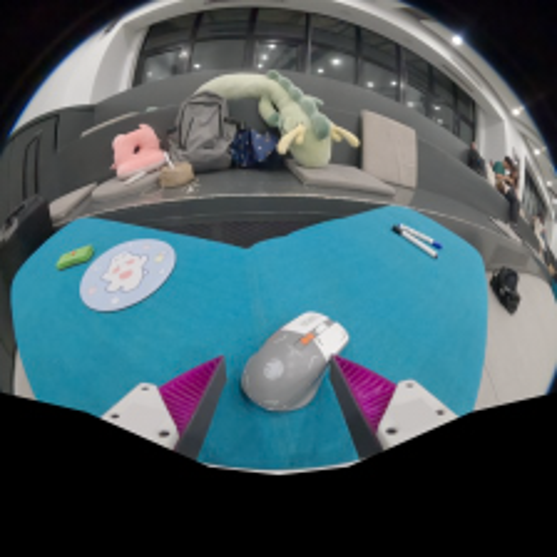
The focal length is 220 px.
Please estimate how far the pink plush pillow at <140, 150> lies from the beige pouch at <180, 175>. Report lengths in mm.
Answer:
~442 mm
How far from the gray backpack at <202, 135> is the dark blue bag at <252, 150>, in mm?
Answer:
~255 mm
